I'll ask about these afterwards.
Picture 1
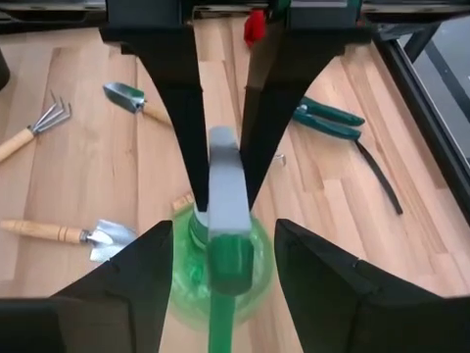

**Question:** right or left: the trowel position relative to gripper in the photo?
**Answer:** left

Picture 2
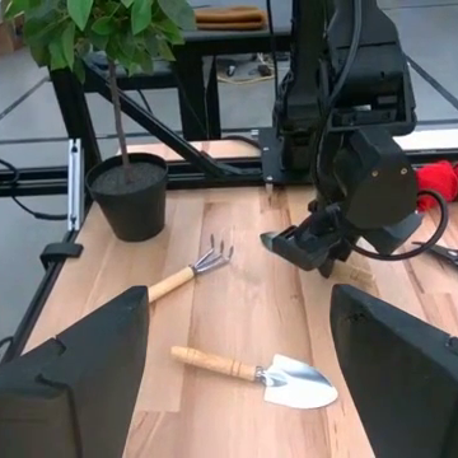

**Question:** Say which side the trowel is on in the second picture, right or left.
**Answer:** right

